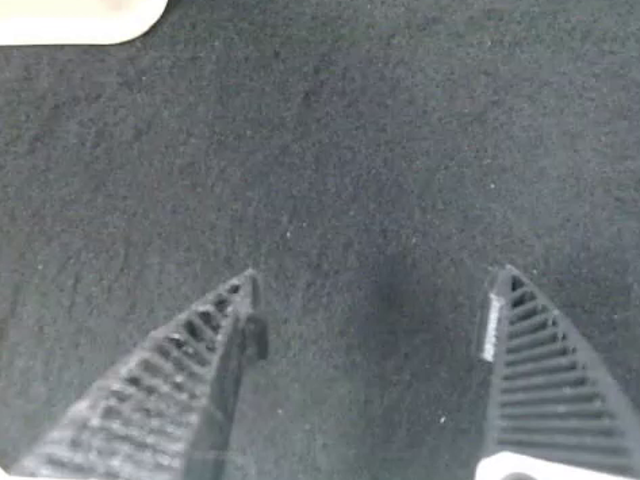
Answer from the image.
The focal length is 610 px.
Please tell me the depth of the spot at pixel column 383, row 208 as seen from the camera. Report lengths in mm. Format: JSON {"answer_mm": 168}
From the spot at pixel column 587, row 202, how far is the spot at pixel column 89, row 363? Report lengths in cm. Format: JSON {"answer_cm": 14.0}
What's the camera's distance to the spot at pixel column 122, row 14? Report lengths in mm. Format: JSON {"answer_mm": 182}
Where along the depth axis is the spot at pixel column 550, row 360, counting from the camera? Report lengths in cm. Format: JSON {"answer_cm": 10.5}
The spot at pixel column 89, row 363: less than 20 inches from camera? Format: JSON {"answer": true}
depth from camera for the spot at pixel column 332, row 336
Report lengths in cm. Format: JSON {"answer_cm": 16.0}
